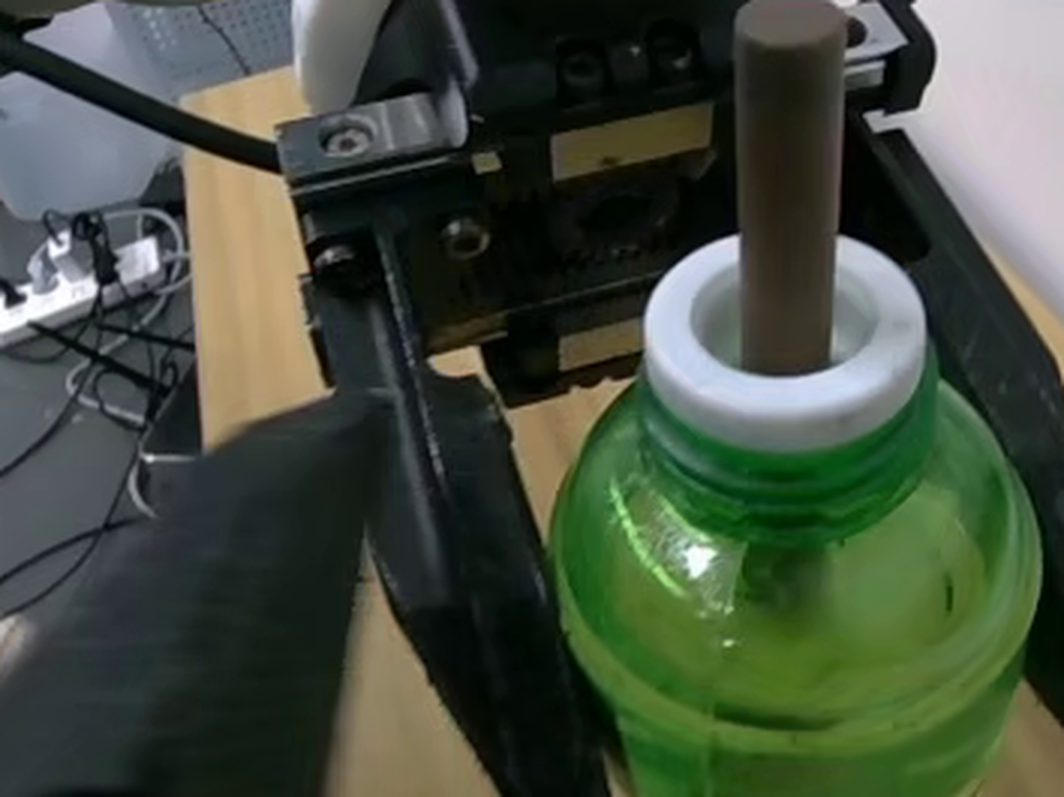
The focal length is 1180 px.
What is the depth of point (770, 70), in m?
0.074
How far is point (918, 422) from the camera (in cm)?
8.9
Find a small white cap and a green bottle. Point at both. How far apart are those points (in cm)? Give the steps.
Small white cap: pixel (837, 404), depth ≈ 8.4 cm
Green bottle: pixel (794, 560), depth ≈ 9.1 cm
Offset in the image plane ≈ 1.3 cm
Depth offset = 9.1 - 8.4 = 0.7 cm
Total distance = sqrt(offset in the image plane^2 + depth offset^2) = sqrt(1.3^2 + 0.7^2) = 1.5 cm
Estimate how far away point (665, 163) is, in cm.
14.0
